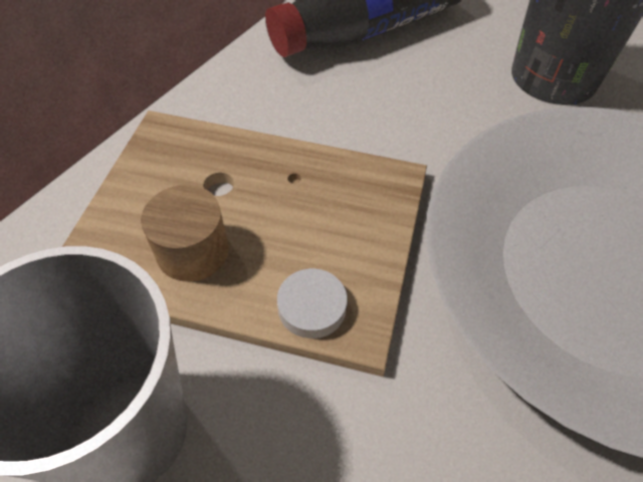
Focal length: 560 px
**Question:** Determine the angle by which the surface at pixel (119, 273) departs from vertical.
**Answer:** 8°

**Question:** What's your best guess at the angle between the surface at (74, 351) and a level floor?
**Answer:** 83°

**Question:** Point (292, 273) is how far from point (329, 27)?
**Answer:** 169 mm

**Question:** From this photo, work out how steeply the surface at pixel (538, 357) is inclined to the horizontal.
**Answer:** 27°

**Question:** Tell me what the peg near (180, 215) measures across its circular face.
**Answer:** 35 mm

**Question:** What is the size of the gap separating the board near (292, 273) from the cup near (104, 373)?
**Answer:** 24 mm

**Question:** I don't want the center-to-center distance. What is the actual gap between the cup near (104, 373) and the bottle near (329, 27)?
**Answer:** 204 mm

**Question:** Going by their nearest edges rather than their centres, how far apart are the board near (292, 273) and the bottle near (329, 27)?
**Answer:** 62 mm

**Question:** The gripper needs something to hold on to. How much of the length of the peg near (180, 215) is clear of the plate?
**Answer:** 29 mm

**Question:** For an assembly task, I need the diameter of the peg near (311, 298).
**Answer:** 31 mm

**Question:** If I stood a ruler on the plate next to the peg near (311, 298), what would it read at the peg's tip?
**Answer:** 9 mm

